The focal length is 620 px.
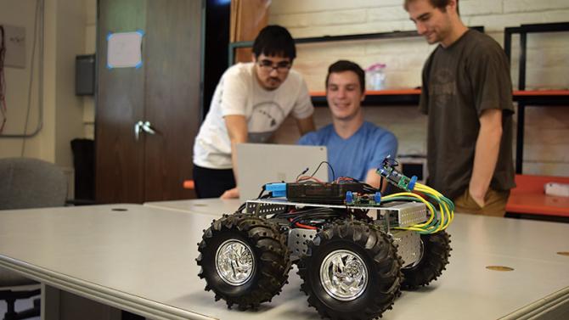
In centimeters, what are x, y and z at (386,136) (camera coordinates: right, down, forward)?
(38, -9, 231)

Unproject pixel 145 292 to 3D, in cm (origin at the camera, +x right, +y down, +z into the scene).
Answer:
(-20, 19, 90)

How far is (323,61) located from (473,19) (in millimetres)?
841

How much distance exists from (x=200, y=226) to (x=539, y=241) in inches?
33.3

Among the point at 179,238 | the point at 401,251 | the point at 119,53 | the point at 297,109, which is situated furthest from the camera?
the point at 119,53

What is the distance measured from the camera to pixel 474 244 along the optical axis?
142 centimetres

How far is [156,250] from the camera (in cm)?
125

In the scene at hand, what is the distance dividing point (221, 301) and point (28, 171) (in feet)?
6.47

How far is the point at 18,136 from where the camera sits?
4.52m

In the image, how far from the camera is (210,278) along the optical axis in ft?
2.64

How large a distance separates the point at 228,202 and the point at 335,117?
1.73ft

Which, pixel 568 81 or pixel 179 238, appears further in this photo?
pixel 568 81

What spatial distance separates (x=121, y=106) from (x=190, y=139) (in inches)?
25.7

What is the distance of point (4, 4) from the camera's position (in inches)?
173

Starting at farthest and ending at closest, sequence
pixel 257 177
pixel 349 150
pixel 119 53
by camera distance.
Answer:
pixel 119 53
pixel 349 150
pixel 257 177

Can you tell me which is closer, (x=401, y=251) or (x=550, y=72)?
(x=401, y=251)

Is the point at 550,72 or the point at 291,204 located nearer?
the point at 291,204

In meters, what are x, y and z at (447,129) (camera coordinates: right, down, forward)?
(0.57, -0.11, 2.16)

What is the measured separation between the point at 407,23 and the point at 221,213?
1786 mm

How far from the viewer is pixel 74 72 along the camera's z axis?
4.71 meters

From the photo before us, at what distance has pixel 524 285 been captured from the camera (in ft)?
3.22

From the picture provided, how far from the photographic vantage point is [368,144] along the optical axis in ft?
7.61

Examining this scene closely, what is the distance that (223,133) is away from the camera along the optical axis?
266 cm
